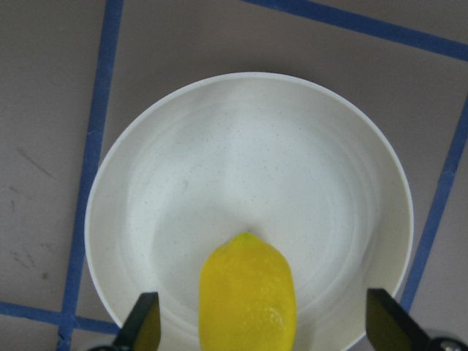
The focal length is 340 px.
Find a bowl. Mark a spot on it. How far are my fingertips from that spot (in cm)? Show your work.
Where the fingertips would meet: at (260, 298), depth ≈ 16.0 cm
Bowl: at (267, 155), depth ≈ 21.8 cm
Forward = object depth - fingertip depth = 21.8 - 16.0 = 5.8 cm
Right of the fingertips ≈ 0.9 cm
Down from the fingertips ≈ -7.1 cm
Distance = √(forward² + right² + down²) = √(5.8² + 0.9² + (-7.1)²) = 9.2 cm
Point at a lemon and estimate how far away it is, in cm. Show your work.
Location: (247, 300)
Edges: (199, 291), (293, 291)
Span in the image = 293 - 199 = 94 px
Actual span ≈ 5.4 cm
Distance = focal length × actual span / span in the image = 340 × 5.4 / 94 = 19.5 cm
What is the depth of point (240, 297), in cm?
18.1
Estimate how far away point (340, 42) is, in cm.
20.9
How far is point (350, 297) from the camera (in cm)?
23.1
